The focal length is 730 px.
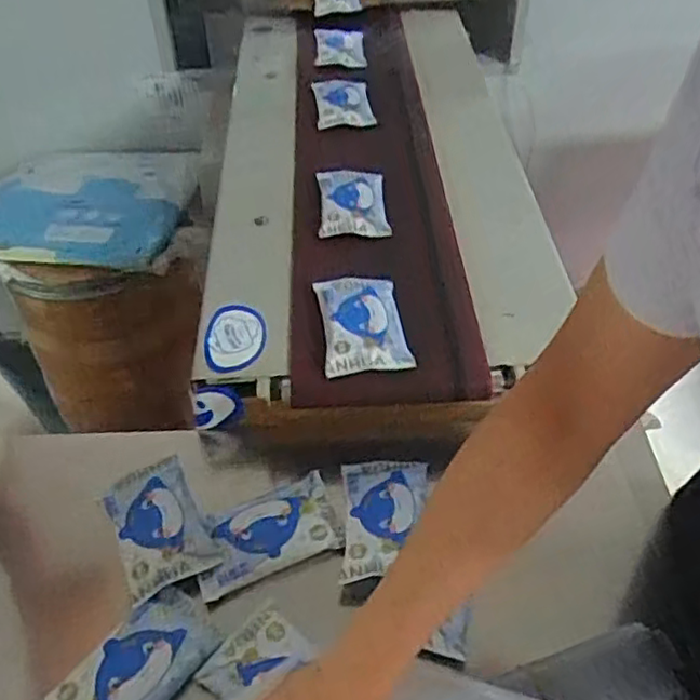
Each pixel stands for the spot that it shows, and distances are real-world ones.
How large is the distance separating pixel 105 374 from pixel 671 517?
1.055 metres

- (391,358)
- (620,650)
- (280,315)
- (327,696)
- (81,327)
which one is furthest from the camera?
(81,327)

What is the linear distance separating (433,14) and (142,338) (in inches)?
34.46

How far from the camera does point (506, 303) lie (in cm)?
147.2

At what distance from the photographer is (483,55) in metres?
1.502

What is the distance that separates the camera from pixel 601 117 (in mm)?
1787

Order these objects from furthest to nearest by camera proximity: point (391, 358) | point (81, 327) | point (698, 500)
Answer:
point (81, 327), point (391, 358), point (698, 500)

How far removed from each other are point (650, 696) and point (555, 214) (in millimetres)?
1386

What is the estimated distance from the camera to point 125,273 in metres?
1.274

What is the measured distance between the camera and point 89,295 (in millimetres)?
1277

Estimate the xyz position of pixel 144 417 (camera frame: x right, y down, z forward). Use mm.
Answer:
(-424, 139, 1496)

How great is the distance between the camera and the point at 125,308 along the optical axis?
1.317m

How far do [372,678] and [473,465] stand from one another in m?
0.145

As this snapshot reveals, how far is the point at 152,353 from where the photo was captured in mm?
1405

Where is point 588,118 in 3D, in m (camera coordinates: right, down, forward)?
(0.581, -0.565, 1.769)

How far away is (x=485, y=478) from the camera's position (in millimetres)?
438

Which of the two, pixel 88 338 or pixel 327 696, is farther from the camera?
pixel 88 338

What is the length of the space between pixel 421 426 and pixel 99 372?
2.722 feet

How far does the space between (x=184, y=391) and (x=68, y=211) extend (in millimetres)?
419

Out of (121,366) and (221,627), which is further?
(121,366)

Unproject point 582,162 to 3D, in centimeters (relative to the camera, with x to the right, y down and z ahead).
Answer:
(57.5, -46.3, 179.3)

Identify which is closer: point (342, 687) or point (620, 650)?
point (342, 687)

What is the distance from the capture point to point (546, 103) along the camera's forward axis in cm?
168.4
